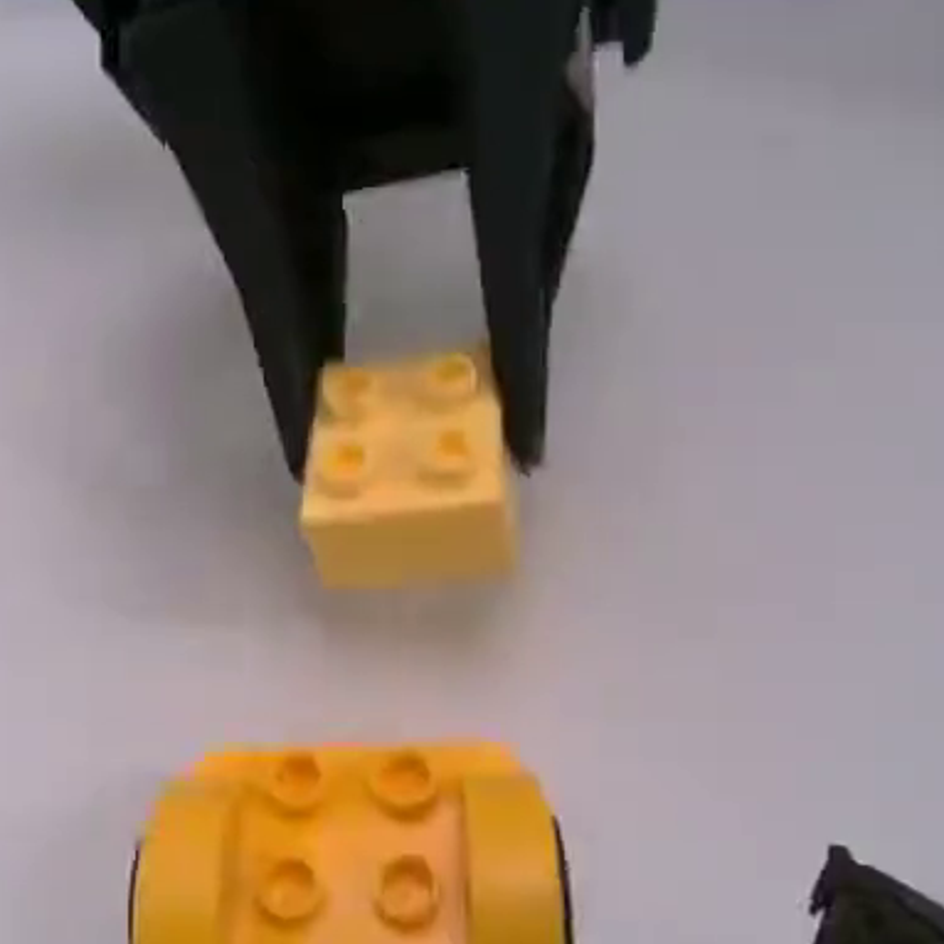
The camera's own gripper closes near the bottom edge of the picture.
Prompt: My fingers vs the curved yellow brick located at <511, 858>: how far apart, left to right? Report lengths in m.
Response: Right: 0.021 m.

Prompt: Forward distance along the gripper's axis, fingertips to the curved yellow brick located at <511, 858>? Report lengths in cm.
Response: Around 2.4 cm.

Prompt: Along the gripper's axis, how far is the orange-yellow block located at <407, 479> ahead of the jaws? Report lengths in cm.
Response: Around 7.1 cm.

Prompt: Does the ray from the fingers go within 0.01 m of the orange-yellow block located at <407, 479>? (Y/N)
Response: N.

